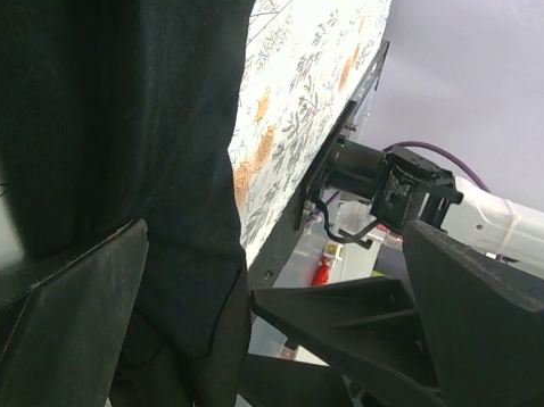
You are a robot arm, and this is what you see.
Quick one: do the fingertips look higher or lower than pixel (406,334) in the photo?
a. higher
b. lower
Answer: a.
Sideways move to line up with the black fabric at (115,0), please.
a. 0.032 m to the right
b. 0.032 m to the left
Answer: b.
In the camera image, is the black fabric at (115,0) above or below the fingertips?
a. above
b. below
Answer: a.
